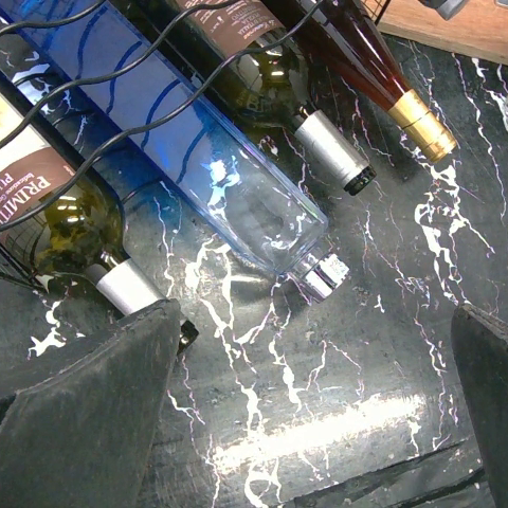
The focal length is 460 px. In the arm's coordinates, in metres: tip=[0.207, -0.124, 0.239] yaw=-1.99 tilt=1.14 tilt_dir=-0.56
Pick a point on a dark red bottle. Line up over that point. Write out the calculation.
Dark red bottle: pixel (373, 69)
Where the gripper would land: (233, 347)
Offset right in the image ≈ 0.100 m
Offset up in the image ≈ 0.231 m
Image right, in the arm's axes = (cos(yaw), sin(yaw)) = (cos(-1.99), sin(-1.99)) = (-0.407, -0.913)
Image up, in the arm's axes = (-sin(yaw), cos(yaw)) = (0.913, -0.407)
Move = offset right · image right + offset up · image up = 0.100 · (-0.407, -0.913) + 0.231 · (0.913, -0.407) = (0.170, -0.185) m
New position = tip + move = (0.207, -0.124) + (0.170, -0.185) = (0.377, -0.309) m
Distance to move = √(0.170² + (-0.185)²) = 0.251 m
Lined up before the move (within 0.02 m)? 0.251 ≥ 0.02, so no
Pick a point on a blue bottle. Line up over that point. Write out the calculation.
Blue bottle: pixel (187, 148)
Where the gripper would land: (233, 347)
Offset right in the image ≈ -0.045 m
Offset up in the image ≈ 0.126 m
Image right, in the arm's axes = (cos(yaw), sin(yaw)) = (cos(-1.99), sin(-1.99)) = (-0.407, -0.913)
Image up, in the arm's axes = (-sin(yaw), cos(yaw)) = (0.913, -0.407)
Move = offset right · image right + offset up · image up = -0.045 · (-0.407, -0.913) + 0.126 · (0.913, -0.407) = (0.133, -0.010) m
New position = tip + move = (0.207, -0.124) + (0.133, -0.010) = (0.340, -0.134) m
Distance to move = √(0.133² + (-0.010)²) = 0.133 m
Lined up before the move (within 0.02 m)? 0.133 ≥ 0.02, so no
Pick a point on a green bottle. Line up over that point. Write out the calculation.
Green bottle: pixel (18, 180)
Where the gripper would land: (233, 347)
Offset right in the image ≈ -0.138 m
Offset up in the image ≈ 0.089 m
Image right, in the arm's axes = (cos(yaw), sin(yaw)) = (cos(-1.99), sin(-1.99)) = (-0.407, -0.913)
Image up, in the arm's axes = (-sin(yaw), cos(yaw)) = (0.913, -0.407)
Move = offset right · image right + offset up · image up = -0.138 · (-0.407, -0.913) + 0.089 · (0.913, -0.407) = (0.137, 0.090) m
New position = tip + move = (0.207, -0.124) + (0.137, 0.090) = (0.344, -0.034) m
Distance to move = √(0.137² + 0.090²) = 0.164 m
Lined up before the move (within 0.02 m)? 0.164 ≥ 0.02, so no
